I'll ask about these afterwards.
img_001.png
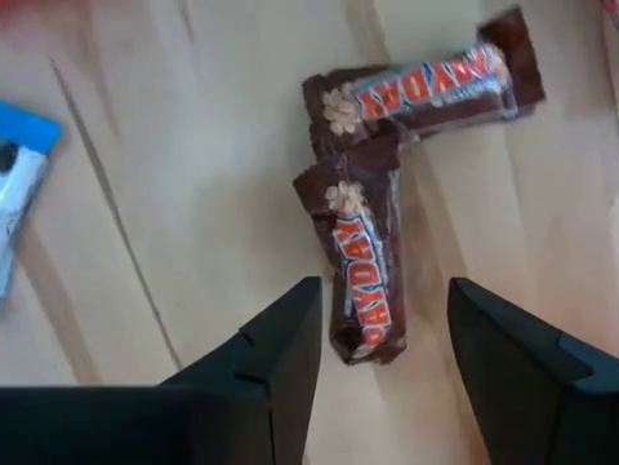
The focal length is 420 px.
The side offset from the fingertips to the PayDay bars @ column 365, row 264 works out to 0.7 cm to the left.
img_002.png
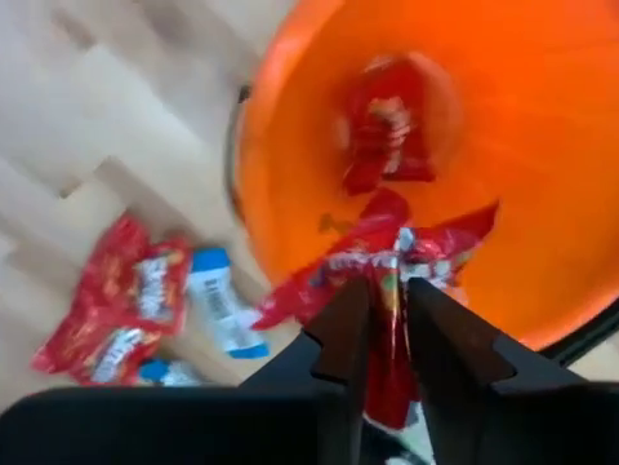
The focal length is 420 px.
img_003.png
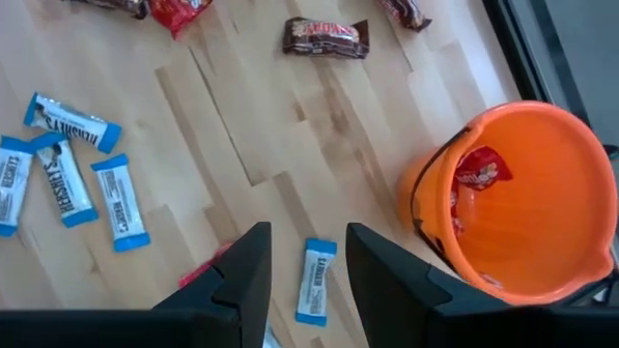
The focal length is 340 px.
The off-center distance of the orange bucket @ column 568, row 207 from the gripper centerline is 25.3 cm to the right.
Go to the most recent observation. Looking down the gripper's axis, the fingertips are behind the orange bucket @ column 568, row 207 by 19.0 cm.
